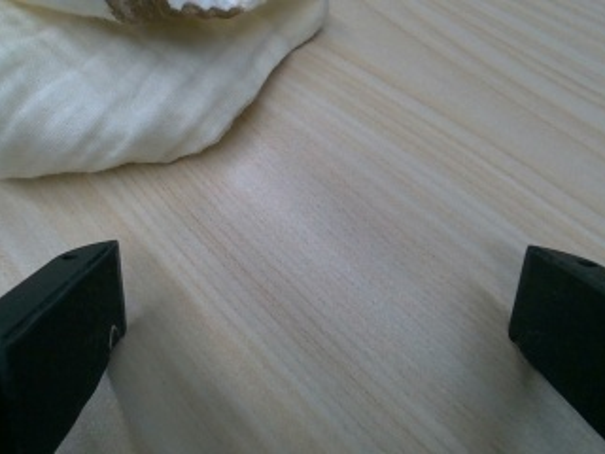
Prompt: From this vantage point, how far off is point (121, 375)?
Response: It's 9.1 cm away.

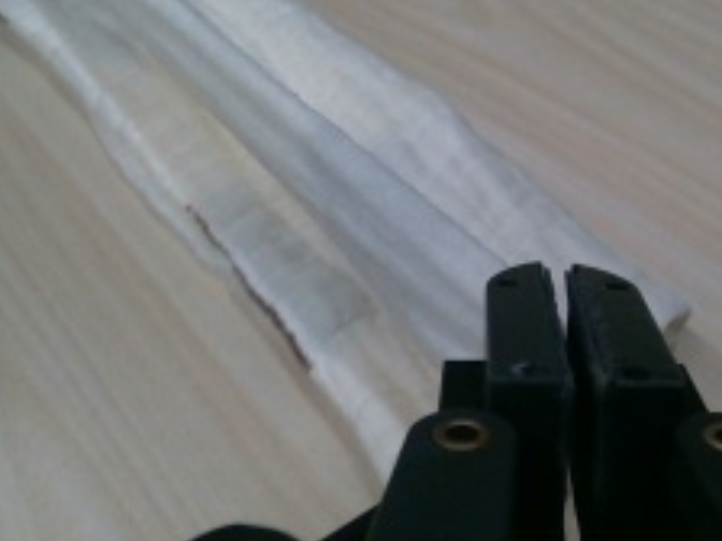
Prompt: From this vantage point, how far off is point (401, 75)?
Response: It's 20.3 cm away.

